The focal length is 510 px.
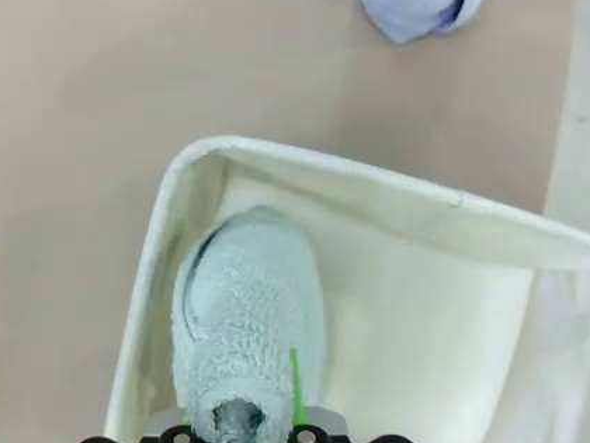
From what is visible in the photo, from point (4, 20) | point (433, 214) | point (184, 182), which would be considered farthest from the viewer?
point (4, 20)

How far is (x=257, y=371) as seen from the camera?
4.48 inches

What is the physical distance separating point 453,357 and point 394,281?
0.08m

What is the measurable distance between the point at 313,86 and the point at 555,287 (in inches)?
9.06

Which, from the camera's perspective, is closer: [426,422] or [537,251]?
[537,251]

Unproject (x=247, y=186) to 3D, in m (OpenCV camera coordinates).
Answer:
(-0.033, -0.025, 0.356)

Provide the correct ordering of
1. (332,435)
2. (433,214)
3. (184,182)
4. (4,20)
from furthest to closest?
(4,20), (433,214), (184,182), (332,435)

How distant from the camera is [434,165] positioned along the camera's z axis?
0.37 m

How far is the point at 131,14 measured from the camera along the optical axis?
35.6 centimetres

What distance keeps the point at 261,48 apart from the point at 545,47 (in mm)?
234

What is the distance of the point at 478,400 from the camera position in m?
0.37

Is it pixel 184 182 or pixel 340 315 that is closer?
pixel 184 182

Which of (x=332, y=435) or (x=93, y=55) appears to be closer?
(x=332, y=435)

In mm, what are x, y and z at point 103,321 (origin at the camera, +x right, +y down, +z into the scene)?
(-146, 76, 365)

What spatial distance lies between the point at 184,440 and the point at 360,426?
0.30 meters

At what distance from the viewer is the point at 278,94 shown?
0.36 m

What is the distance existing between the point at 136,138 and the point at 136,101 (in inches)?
1.10

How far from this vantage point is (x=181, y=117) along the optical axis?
1.186 ft

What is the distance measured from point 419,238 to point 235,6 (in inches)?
8.55

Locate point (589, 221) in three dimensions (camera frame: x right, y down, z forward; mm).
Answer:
(839, -8, 1282)

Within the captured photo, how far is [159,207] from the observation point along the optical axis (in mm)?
225

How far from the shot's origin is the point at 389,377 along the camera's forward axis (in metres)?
0.37

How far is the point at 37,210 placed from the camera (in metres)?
0.36
